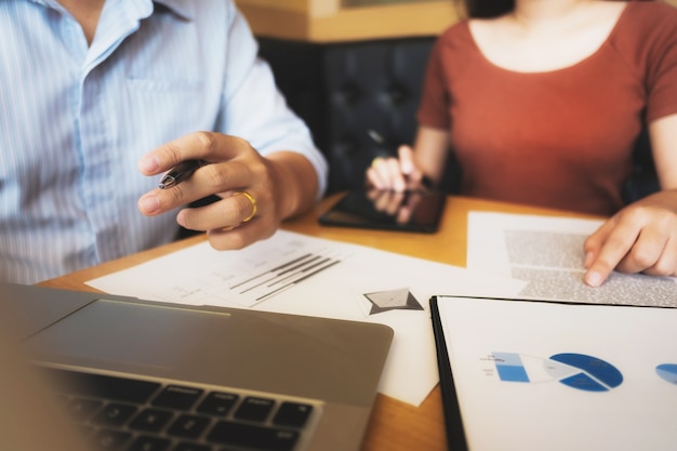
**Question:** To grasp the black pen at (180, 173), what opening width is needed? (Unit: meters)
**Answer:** 0.011

